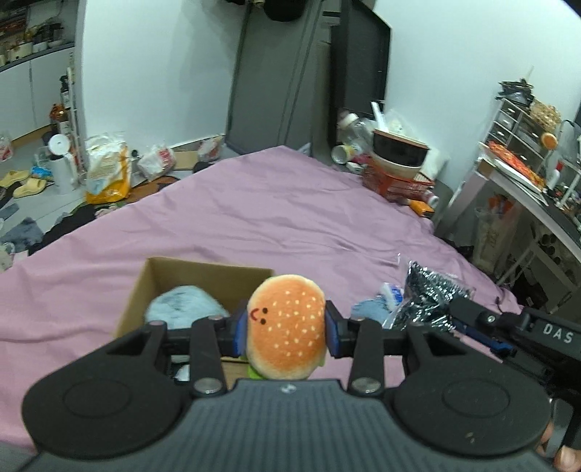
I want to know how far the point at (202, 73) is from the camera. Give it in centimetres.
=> Approximately 123.7 cm
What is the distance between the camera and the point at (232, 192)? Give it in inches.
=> Approximately 21.4 in
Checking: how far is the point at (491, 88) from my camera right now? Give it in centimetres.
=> Approximately 63.0 cm
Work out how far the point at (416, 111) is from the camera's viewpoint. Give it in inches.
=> Approximately 34.7 in
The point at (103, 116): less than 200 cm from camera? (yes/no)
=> Yes
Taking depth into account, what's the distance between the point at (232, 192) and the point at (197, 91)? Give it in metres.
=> Approximately 1.125 m
